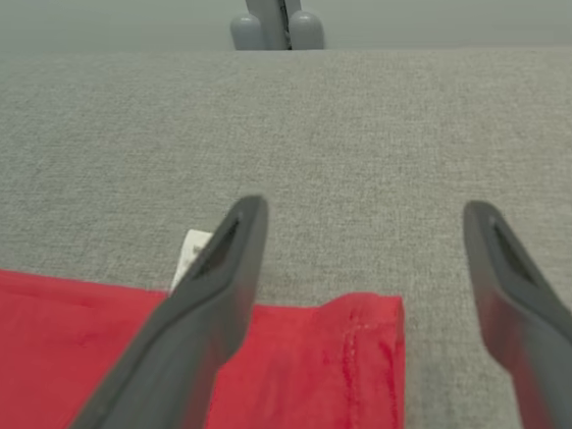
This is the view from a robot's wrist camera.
Can you measure the spot at <327, 297> to the spot at <565, 13> (inches)?
19.5
Determine whether the spot at <565, 13> is located at a distance greater than 47 inches from the camera. (Y/N)
N
How far is the spot at <247, 270> from me, looking through this camera (inches)?
3.7
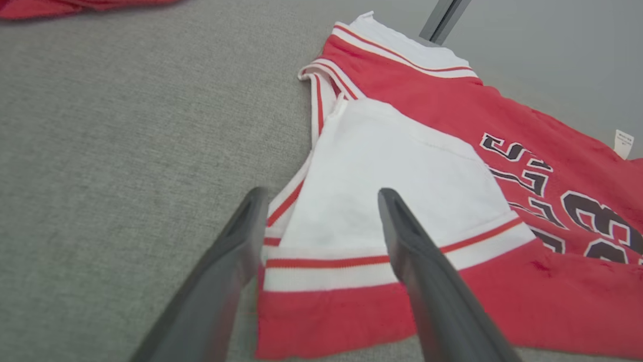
Can you measure the spot at <224, 318> to the spot at <20, 134> (inches)?
5.9
Determine whether the spot at <497, 184> is located at a distance greater than 18 inches from the camera. (Y/N)
N
How far is the spot at <514, 112> from me, looking through this camera (inches)?
10.6
